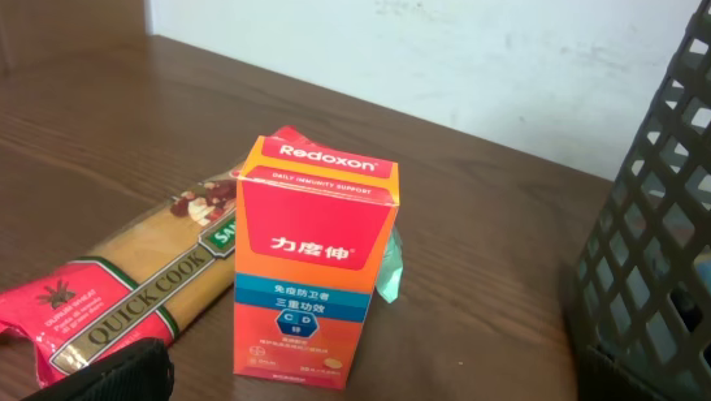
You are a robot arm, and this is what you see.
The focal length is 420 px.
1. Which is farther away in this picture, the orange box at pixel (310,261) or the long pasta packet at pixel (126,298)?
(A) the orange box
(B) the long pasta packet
B
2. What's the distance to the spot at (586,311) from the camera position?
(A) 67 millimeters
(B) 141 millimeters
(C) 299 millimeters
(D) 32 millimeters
C
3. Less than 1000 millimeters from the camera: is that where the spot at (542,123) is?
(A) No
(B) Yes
B
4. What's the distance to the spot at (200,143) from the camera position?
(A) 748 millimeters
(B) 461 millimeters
B
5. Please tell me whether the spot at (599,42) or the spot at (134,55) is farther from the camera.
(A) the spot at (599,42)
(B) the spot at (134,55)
B
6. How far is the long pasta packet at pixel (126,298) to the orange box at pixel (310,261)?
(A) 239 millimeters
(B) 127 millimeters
B
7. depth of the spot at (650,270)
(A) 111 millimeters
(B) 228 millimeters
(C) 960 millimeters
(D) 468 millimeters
B
